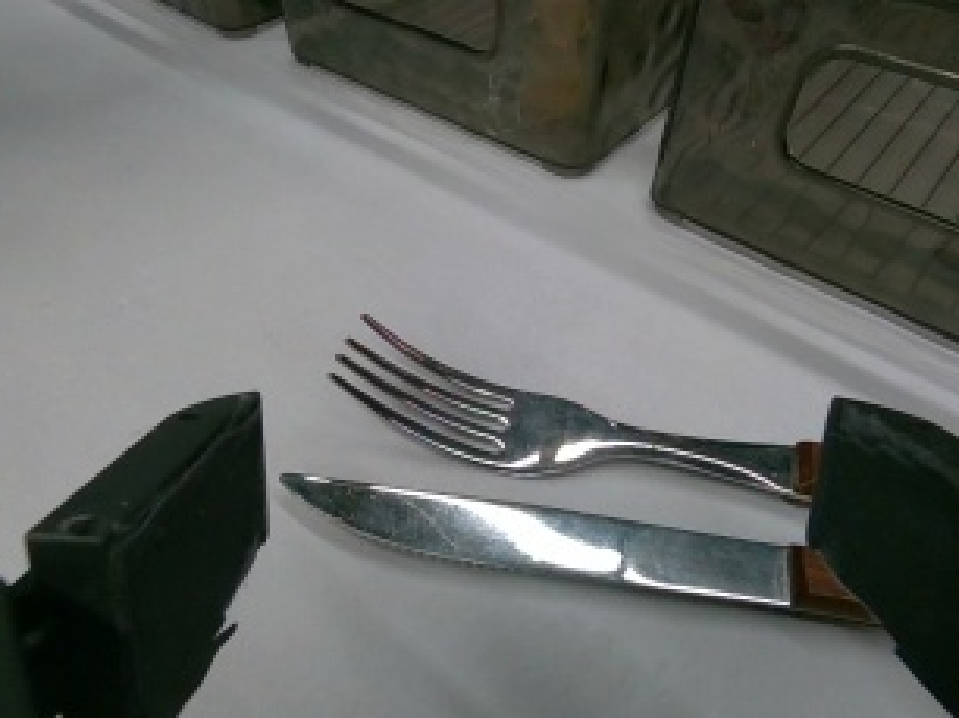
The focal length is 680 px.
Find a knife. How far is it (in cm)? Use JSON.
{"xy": [531, 540], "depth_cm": 14.3}
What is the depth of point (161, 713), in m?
0.062
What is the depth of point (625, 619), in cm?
13.3
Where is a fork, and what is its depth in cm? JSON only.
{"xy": [521, 431], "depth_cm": 16.2}
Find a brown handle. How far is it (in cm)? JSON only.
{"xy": [822, 600], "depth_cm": 12.9}
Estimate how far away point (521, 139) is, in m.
0.231
